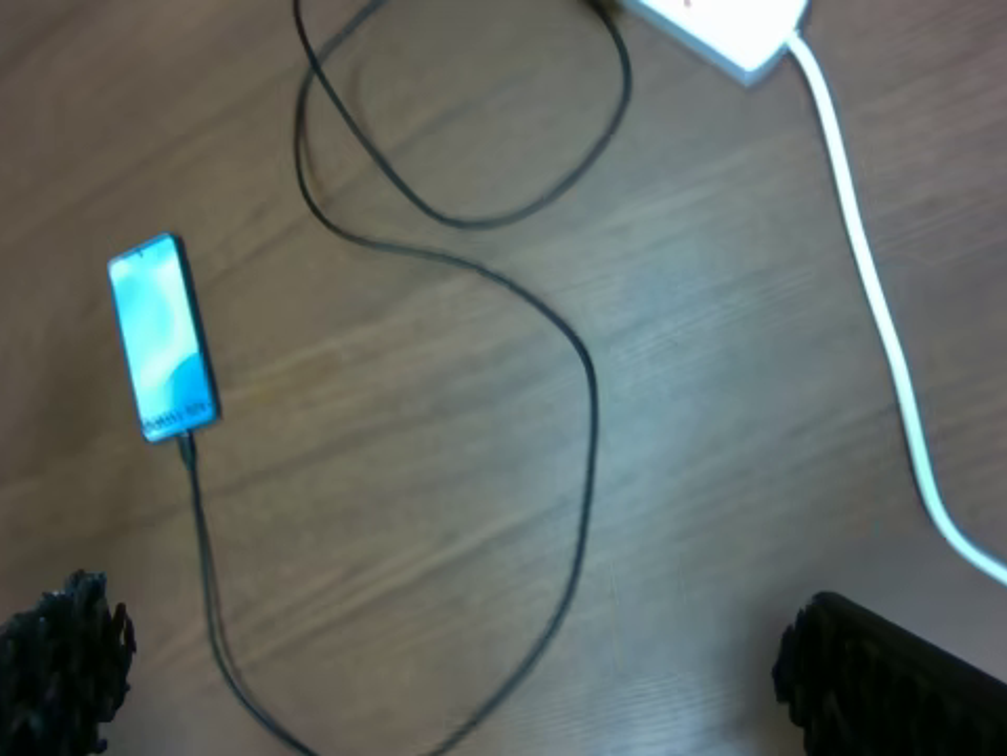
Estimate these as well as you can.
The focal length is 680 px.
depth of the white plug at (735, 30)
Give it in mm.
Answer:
396mm
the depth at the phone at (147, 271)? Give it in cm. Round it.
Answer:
55cm
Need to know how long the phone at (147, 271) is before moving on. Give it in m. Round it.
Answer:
0.16m
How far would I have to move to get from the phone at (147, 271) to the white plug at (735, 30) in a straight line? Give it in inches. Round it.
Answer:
18in
